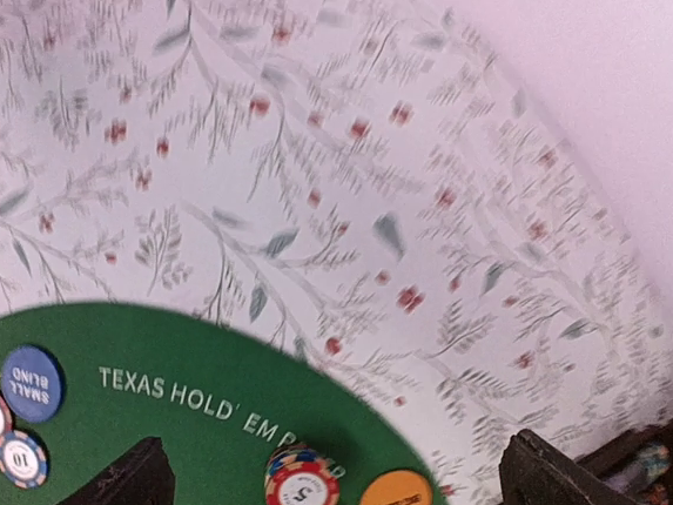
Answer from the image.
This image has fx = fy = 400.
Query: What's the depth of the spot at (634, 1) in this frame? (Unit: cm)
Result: Approximately 19.9 centimetres
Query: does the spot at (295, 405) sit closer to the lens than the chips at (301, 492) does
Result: No
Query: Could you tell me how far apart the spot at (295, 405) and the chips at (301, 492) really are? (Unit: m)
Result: Approximately 0.055 metres
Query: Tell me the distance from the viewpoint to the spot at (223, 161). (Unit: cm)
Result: Approximately 25.6 centimetres
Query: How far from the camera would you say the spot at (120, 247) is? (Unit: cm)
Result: Approximately 22.9 centimetres
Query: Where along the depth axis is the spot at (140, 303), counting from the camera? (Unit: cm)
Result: Approximately 22.4 centimetres
